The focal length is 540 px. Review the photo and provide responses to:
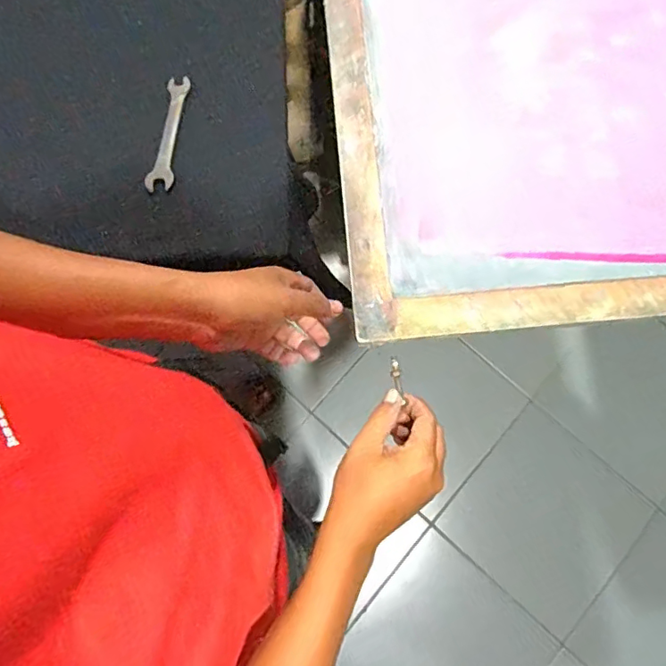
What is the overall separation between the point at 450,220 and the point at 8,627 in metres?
0.415

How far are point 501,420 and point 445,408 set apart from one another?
14.9cm

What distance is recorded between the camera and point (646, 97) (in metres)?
0.500

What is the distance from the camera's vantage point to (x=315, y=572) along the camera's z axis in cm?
40.8

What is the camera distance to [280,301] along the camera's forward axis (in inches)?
16.22

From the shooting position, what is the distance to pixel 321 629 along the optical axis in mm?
396

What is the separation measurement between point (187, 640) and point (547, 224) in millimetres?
422

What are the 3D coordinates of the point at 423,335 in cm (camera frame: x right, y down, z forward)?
(8.0, 0.0, 46.6)

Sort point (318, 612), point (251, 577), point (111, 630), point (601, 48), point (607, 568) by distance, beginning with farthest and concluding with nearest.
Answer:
1. point (607, 568)
2. point (601, 48)
3. point (318, 612)
4. point (251, 577)
5. point (111, 630)

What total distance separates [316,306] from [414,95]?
0.243 metres

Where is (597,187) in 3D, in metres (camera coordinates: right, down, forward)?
(0.251, -0.140, 0.489)

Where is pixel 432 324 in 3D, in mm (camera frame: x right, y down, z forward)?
(88, -10, 466)

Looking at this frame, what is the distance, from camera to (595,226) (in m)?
0.480

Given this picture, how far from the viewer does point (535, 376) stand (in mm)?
1404

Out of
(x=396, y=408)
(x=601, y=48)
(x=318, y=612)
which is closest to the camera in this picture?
(x=318, y=612)

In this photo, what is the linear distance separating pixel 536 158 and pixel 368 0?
233 millimetres

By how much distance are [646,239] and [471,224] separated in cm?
16.1

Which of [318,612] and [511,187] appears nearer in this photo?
[318,612]

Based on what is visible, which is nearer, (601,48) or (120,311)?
(120,311)

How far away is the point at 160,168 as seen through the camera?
1.702 ft

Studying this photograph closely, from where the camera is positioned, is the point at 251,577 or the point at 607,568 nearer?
the point at 251,577

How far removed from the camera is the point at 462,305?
46.7 cm

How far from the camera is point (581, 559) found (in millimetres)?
1397
